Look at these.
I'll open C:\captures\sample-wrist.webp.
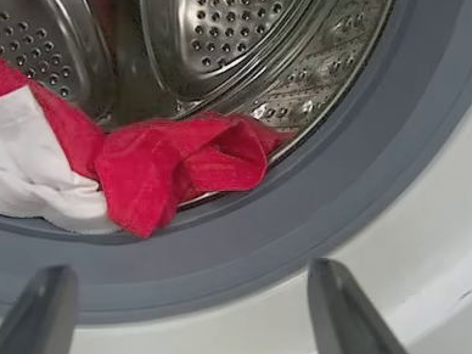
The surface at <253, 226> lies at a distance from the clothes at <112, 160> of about 8.3cm.
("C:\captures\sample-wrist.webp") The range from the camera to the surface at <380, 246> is 31.0cm.
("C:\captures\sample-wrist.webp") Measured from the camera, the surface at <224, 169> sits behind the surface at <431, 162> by 4.6cm.
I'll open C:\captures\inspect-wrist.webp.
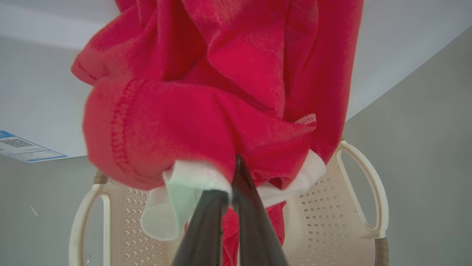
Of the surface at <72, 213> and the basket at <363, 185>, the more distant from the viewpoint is the basket at <363, 185>.
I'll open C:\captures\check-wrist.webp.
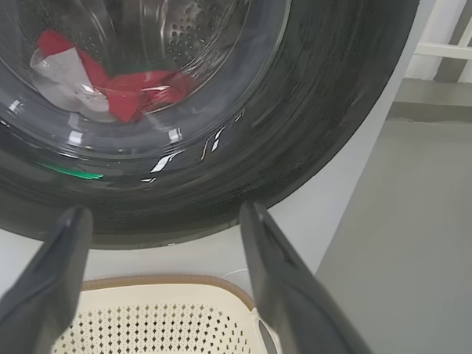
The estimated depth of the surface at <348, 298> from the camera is 72.6cm.
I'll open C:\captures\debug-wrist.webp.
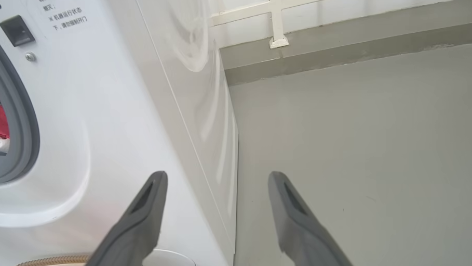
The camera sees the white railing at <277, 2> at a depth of 104.4cm.
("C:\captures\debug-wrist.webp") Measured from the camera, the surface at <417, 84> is 80.9cm away.
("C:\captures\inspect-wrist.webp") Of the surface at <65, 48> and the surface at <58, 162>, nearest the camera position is the surface at <65, 48>.
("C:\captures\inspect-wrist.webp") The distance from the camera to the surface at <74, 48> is 15.7cm.
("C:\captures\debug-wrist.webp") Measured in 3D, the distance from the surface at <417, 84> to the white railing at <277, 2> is 57.0cm.
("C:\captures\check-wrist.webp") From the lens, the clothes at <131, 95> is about 39.9cm away.
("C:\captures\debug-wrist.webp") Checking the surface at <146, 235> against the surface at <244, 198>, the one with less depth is the surface at <146, 235>.
